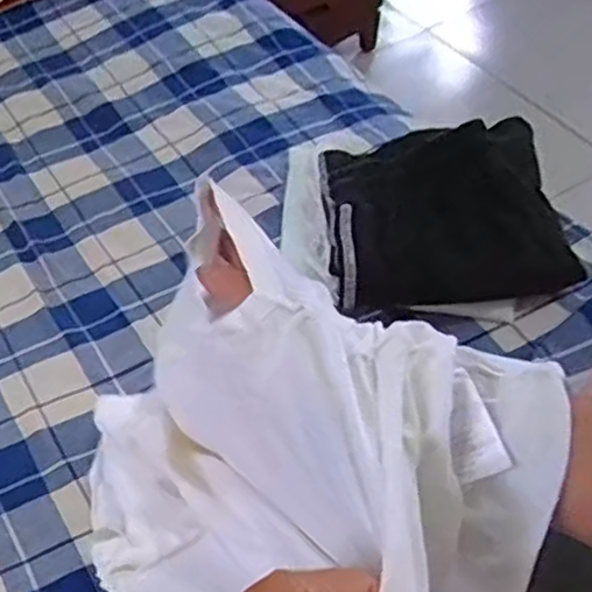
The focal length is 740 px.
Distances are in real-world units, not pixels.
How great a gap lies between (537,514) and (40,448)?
42.6 cm

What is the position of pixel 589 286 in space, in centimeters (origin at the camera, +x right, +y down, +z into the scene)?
(26.8, -0.4, 74.1)

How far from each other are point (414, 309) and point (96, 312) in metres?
0.31

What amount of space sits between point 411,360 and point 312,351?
5.4cm

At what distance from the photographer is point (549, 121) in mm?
1597

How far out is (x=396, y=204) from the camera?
71.4 centimetres

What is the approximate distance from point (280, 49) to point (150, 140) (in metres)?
0.22

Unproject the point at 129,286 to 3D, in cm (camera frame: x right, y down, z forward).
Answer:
(-17.5, -0.9, 77.0)

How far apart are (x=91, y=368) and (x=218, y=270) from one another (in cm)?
27.5

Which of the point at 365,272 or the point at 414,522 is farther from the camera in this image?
the point at 365,272

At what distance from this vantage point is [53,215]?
84.2 cm

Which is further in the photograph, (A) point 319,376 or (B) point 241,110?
(B) point 241,110

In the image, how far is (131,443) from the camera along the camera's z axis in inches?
21.60

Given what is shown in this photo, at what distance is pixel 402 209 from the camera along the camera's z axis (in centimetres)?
71.4

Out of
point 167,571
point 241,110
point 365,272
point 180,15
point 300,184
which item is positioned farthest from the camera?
point 180,15

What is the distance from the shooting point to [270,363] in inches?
17.08

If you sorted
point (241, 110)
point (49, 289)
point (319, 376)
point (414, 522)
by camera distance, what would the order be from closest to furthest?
1. point (414, 522)
2. point (319, 376)
3. point (49, 289)
4. point (241, 110)

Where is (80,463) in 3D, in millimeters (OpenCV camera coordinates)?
(-189, 146, 619)

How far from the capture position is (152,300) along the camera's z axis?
0.75m

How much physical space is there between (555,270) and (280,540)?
43.0 centimetres

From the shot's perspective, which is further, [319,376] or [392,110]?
[392,110]

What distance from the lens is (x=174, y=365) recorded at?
530 millimetres

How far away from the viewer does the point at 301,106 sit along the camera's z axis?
0.95 metres
